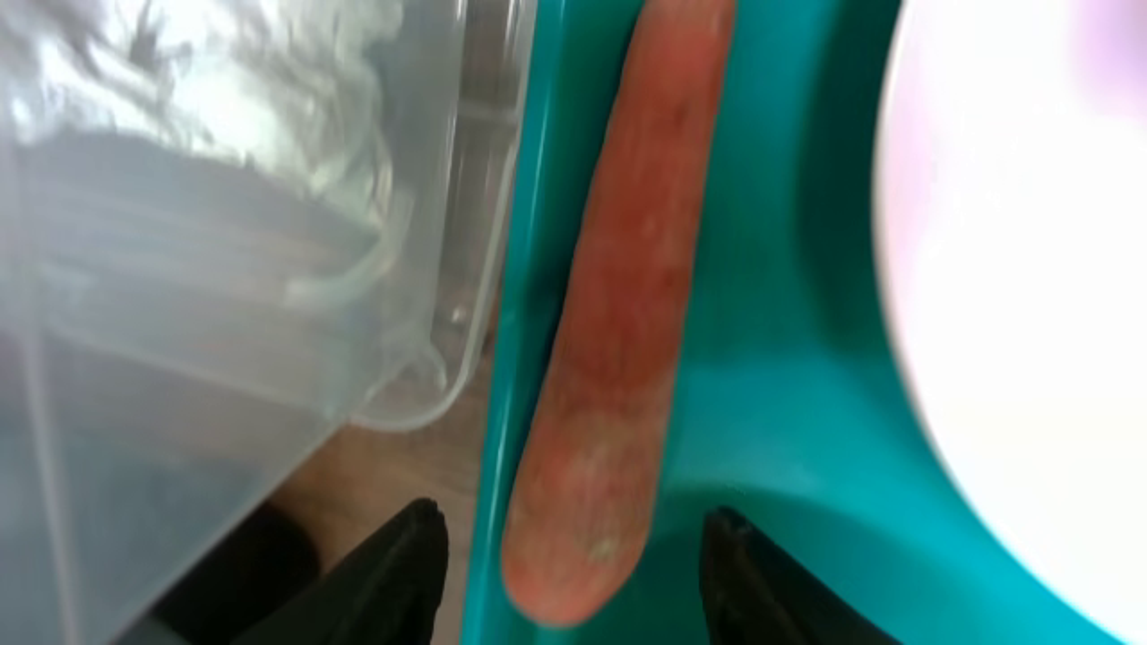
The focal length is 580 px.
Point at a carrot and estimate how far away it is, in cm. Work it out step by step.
Pixel: (579, 518)
Opposite edges: (567, 296), (683, 321)
Span in the image = √((683 − 567)² + (321 − 296)²) = 119 px
True span ≈ 2.1 cm
Depth = focal length × true span / span in the image = 580 × 2.1 / 119 = 10.2 cm
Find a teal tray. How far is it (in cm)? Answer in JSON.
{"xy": [798, 447], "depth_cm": 12.2}
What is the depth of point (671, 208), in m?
0.097
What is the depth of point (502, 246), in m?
0.116
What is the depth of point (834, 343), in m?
0.114
